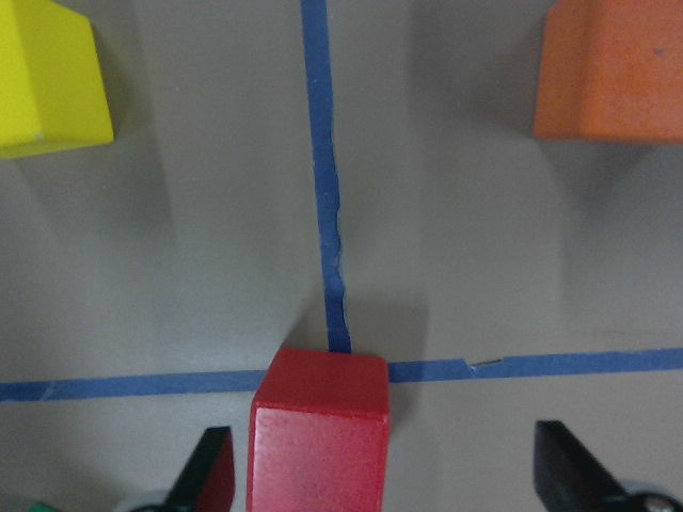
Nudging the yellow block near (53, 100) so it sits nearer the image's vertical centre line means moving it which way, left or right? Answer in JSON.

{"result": "right"}

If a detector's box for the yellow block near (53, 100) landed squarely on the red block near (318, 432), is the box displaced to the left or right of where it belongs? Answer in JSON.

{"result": "right"}

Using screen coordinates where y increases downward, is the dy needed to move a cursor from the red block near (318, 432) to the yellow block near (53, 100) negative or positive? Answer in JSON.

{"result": "negative"}

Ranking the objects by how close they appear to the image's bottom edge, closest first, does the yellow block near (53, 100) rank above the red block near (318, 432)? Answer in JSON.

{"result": "no"}

